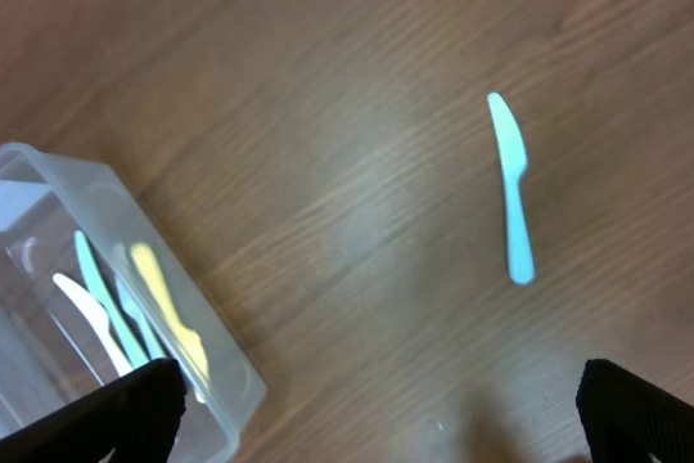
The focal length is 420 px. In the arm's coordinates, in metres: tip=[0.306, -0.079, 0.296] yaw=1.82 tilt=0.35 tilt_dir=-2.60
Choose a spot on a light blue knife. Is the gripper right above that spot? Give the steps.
Light blue knife: at (508, 133)
Where the gripper would land: (410, 236)
Offset right in the image ≈ 0.087 m
Offset up in the image ≈ 0.095 m
Image right, in the arm's axes = (cos(yaw), sin(yaw)) = (cos(1.82), sin(1.82)) = (-0.247, 0.969)
Image up, in the arm's axes = (-sin(yaw), cos(yaw)) = (-0.969, -0.247)
Move = offset right × image right + offset up × image up = 0.087 × (-0.247, 0.969) + 0.095 × (-0.969, -0.247) = (-0.114, 0.061) m
Goal = tip + move = (0.306, -0.079) + (-0.114, 0.061) = (0.192, -0.018) m
Distance to move = √((-0.114)² + 0.061²) = 0.129 m
Lined up (within 0.02 m)? 0.129 ≥ 0.02, so no
